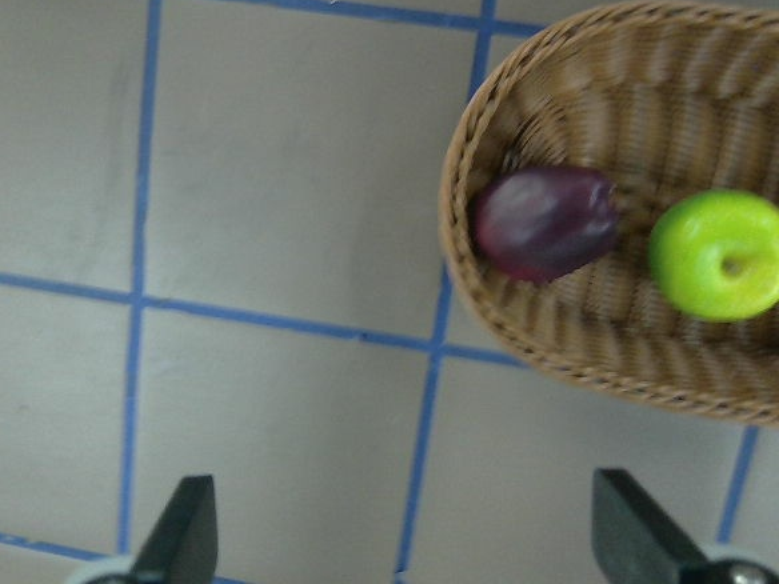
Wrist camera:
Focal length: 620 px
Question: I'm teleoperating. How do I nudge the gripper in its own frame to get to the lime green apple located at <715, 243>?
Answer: right by 21.0 cm, up by 4.6 cm, forward by 22.9 cm

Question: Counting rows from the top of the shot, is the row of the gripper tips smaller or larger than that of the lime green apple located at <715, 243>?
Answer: larger

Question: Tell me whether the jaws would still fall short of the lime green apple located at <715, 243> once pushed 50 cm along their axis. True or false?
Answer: false

